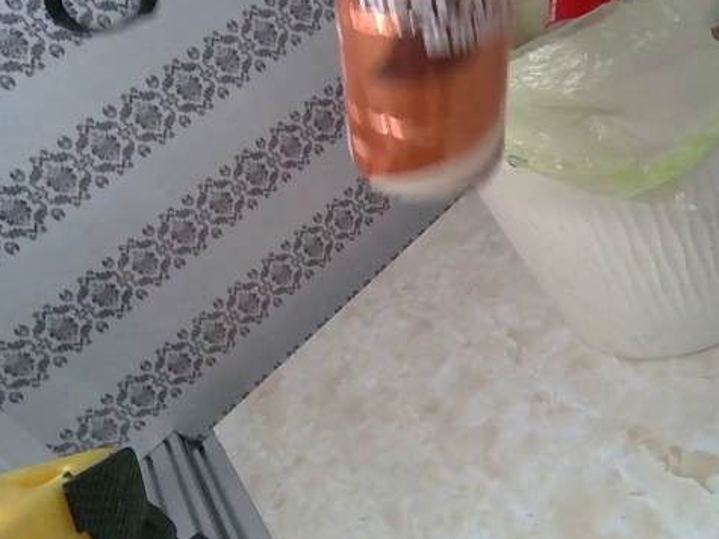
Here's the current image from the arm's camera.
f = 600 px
What is the remaining forward travel for the fingers to reach the bottle at (x=424, y=35) (millimeters)?
125 mm.
How far to the side of the end effector does the bin at (x=674, y=247) lie (millimeters)?
171 mm right.
what sideways move puts the gripper in line with the bottle at (x=424, y=35) (millimeters)?
2 mm left.
Along the gripper's forward direction, how far do the fingertips have left to the bin at (x=674, y=247) (millimeters)?
309 mm.
